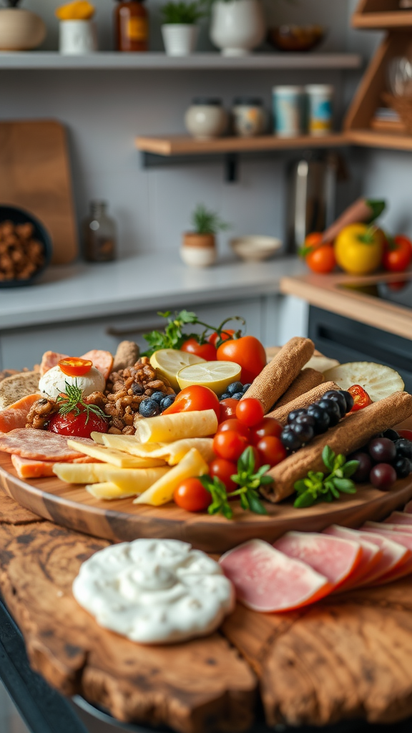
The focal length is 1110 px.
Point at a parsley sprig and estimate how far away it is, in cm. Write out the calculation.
Pixel: (243, 490)
Edge pixels: (207, 511), (268, 465)
Span in pixels = √((268 - 207)² + (511 - 465)²) = 76 px
True span ≈ 5.1 cm
Depth = focal length × true span / span in pixels = 1110 × 5.1 / 76 = 74.5 cm
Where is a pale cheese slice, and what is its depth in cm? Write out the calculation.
Pixel: (115, 456)
Edge pixels: (67, 444), (164, 464)
Span in pixels = √((164 - 67)² + (464 - 444)²) = 99 px
True span ≈ 6.9 cm
Depth = focal length × true span / span in pixels = 1110 × 6.9 / 99 = 77.4 cm
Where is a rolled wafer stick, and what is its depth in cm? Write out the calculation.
Pixel: (281, 371)
Edge pixels: (258, 399), (309, 338)
Span in pixels = √((309 - 258)² + (399 - 338)²) = 80 px
True span ≈ 6.2 cm
Depth = focal length × true span / span in pixels = 1110 × 6.2 / 80 = 86.0 cm
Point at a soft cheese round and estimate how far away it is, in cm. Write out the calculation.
Pixel: (154, 590)
Edge pixels: (74, 582), (234, 600)
Span in pixels = √((234 - 74)² + (600 - 582)²) = 161 px
True span ≈ 9.7 cm
Depth = focal length × true span / span in pixels = 1110 × 9.7 / 161 = 66.9 cm
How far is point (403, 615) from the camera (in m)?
0.681
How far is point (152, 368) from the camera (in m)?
0.907
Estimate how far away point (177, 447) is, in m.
0.770
